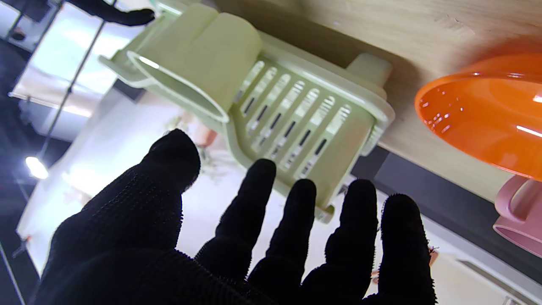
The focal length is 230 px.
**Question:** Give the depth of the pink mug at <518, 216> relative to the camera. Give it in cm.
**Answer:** 22.9 cm.

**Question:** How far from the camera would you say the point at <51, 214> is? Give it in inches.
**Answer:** 39.7 in.

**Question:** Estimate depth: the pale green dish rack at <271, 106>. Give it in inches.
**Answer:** 10.9 in.

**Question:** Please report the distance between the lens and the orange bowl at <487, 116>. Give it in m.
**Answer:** 0.217 m.

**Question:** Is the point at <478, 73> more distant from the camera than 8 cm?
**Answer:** Yes.

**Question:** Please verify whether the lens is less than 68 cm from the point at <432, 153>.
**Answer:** Yes.

